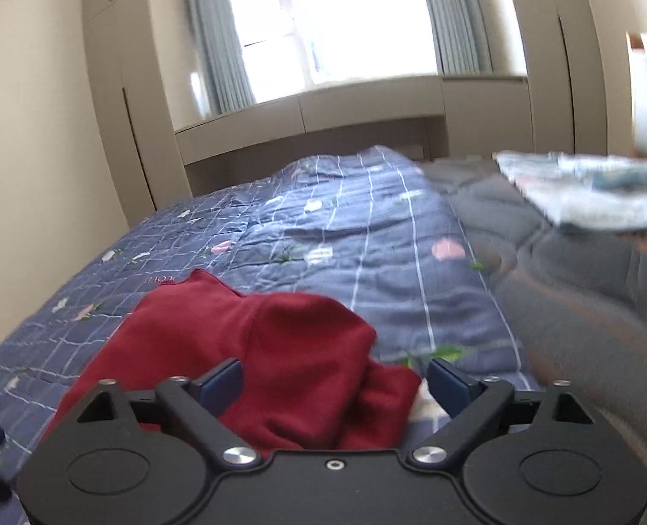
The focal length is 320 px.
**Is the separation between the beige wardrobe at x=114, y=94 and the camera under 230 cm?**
yes

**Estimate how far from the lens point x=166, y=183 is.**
roughly 169.2 cm

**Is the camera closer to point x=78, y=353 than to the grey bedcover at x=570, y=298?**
no

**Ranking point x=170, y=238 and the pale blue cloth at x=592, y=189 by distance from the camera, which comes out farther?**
point x=170, y=238

